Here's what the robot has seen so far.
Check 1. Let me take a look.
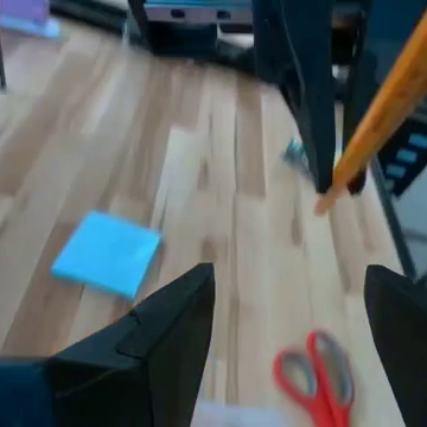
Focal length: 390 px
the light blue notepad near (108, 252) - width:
3.2 inches
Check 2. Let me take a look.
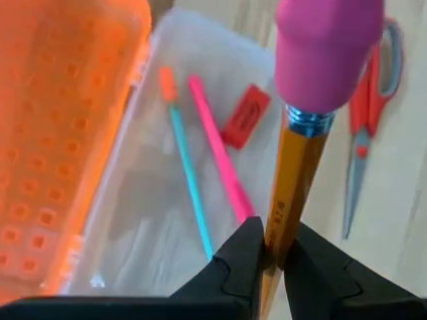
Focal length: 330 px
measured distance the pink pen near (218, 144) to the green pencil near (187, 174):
1.3 inches
